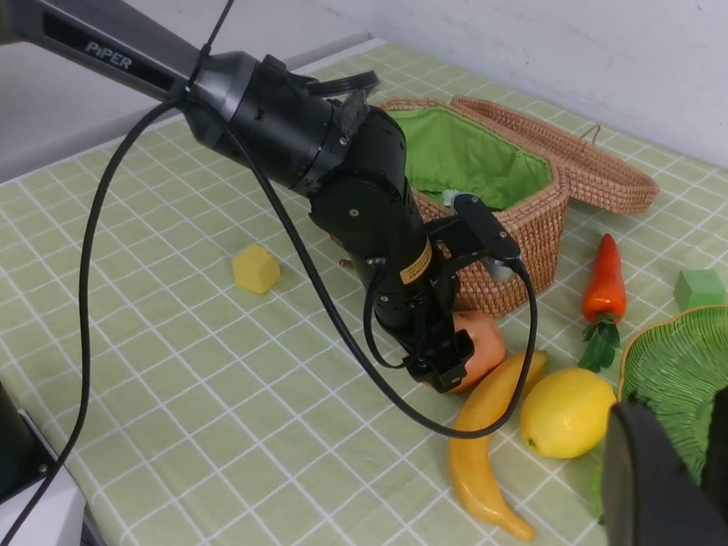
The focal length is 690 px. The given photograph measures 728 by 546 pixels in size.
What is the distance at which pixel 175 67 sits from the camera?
38.7cm

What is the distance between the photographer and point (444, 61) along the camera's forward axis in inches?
46.59

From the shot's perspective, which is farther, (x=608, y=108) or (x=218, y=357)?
(x=608, y=108)

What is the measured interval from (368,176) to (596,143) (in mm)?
639

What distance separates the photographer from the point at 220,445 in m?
0.601

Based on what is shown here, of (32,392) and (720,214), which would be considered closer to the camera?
(32,392)

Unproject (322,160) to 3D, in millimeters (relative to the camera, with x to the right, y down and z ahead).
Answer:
(-24, -66, 407)

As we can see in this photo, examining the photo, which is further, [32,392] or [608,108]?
[608,108]

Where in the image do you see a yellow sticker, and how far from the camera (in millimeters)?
[415,265], 469 millimeters

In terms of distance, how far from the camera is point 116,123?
1.085 metres

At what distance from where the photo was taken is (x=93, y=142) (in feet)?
3.503

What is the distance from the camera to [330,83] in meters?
0.416

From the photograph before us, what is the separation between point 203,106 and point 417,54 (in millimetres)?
885

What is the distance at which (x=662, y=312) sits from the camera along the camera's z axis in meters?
0.689

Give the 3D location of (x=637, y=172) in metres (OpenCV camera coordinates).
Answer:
(0.333, -0.123, 0.823)

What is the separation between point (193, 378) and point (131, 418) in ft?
0.211

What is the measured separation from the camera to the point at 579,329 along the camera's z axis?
67.9 centimetres

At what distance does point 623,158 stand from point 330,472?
60.6cm
